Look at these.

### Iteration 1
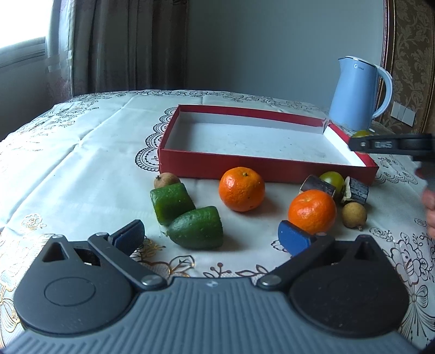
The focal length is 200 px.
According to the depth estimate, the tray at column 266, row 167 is 22 cm from the camera.
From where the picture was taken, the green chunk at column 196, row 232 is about 14 cm away.
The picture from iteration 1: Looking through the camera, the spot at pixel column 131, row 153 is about 27 cm away.
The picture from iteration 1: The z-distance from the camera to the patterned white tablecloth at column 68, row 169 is 22 cm.

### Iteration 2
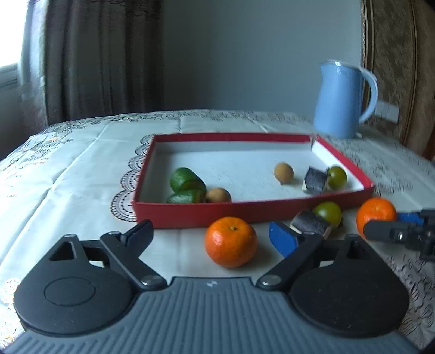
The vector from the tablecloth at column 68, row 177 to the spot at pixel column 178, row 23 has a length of 124 cm.

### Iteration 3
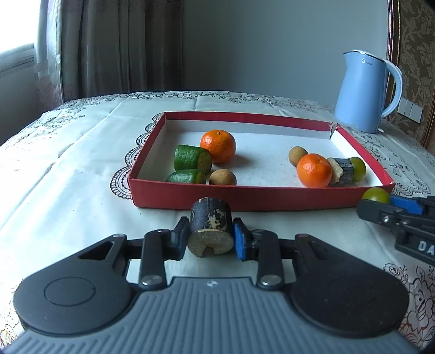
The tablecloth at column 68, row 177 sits 22 cm from the camera.
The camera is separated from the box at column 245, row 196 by 17 cm.
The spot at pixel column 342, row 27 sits 75 cm from the camera.
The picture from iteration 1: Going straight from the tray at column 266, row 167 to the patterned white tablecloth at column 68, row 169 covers 25 cm.
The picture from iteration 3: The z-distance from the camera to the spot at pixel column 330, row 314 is 4 cm.
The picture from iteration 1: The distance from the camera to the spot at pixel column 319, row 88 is 106 cm.
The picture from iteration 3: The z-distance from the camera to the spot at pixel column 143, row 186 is 17 cm.
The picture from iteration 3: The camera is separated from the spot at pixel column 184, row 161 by 21 cm.
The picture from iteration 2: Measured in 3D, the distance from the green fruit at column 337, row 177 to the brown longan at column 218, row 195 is 18 cm.
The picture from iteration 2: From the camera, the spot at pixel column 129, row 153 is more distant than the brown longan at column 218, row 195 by 14 cm.
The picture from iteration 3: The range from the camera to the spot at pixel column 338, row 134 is 32 cm.
